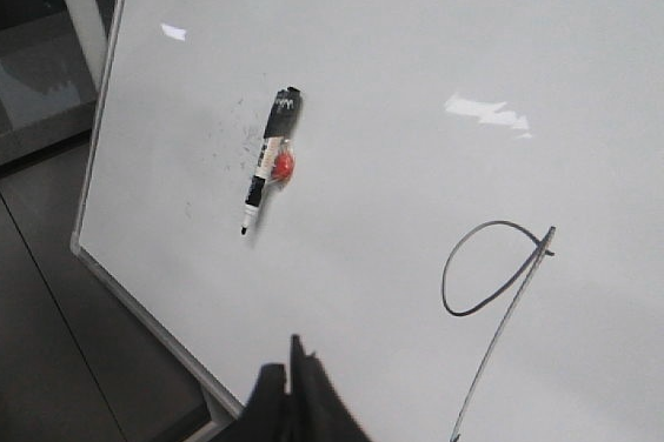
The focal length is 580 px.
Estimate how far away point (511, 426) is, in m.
0.383
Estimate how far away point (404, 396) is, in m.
0.447
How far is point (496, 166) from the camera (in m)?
0.392
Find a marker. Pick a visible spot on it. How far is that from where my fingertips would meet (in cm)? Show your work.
Where the fingertips would meet: pixel (298, 406), depth ~ 11.7 cm
Marker: pixel (285, 108), depth ~ 52.0 cm
Forward = object depth - fingertip depth = 52.0 - 11.7 = 40.3 cm
Right of the fingertips ~ -0.1 cm
Down from the fingertips ~ -15.6 cm
Total distance = sqrt(forward**2 + right**2 + down**2) = sqrt(40.3**2 + (-0.1)**2 + (-15.6)**2) = 43.2 cm
